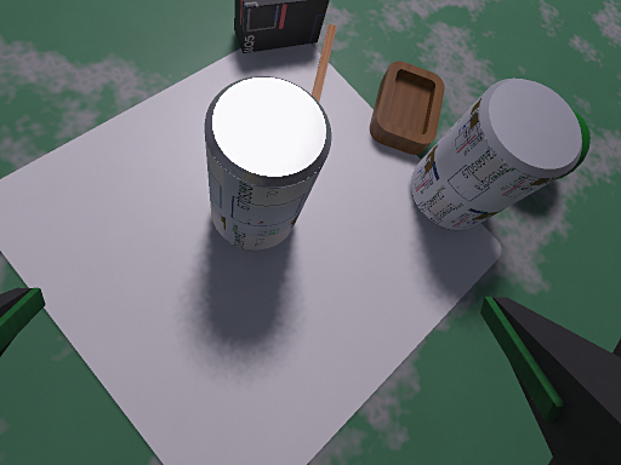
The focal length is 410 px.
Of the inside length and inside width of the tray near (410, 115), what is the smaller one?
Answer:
0.038 metres
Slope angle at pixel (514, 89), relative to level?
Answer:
0°
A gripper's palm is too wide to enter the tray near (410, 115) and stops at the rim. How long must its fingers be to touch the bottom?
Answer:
0.010 metres
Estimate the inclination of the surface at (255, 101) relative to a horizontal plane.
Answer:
0°
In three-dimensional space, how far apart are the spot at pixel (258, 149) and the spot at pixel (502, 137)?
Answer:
0.153 metres
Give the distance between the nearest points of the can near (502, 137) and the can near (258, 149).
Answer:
0.102 metres
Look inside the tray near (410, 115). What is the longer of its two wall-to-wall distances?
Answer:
0.062 metres
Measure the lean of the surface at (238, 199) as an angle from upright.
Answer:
0°
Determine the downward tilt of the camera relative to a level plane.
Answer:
68°
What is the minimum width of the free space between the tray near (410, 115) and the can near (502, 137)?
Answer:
0.006 metres
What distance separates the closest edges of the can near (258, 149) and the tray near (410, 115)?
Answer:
0.095 metres
